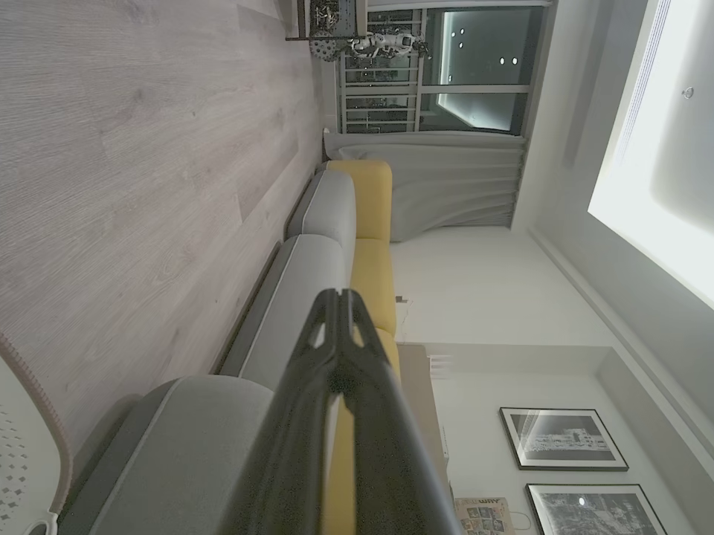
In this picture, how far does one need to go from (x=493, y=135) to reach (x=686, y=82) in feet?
5.12

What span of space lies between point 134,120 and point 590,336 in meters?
3.02

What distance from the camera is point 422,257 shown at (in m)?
3.64

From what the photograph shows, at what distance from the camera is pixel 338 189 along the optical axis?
251.2 cm

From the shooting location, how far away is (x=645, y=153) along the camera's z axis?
2.92 meters

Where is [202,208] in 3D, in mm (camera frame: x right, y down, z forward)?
(-456, -175, 1059)

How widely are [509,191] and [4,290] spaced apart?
419.4 cm

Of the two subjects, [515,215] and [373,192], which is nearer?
[373,192]

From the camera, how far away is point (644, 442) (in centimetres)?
229.2

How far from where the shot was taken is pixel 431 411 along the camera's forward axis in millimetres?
2084

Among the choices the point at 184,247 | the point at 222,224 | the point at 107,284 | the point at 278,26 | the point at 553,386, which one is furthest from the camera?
the point at 553,386

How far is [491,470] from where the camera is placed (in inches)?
83.29

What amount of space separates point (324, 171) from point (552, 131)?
2433mm

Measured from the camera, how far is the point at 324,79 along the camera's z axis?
3517mm

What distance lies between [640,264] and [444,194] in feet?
6.00

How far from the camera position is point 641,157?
2947mm

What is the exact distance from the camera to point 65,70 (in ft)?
1.80

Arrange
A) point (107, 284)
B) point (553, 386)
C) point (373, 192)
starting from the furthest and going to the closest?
1. point (373, 192)
2. point (553, 386)
3. point (107, 284)

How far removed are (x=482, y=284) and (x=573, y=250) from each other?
1087mm

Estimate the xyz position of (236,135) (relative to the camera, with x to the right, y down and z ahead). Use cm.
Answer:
(-44.5, -48.6, 131.1)

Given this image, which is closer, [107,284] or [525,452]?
[107,284]

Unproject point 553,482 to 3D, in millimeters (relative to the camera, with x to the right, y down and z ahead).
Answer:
(1111, 1220, 2081)

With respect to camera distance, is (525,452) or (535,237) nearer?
(525,452)
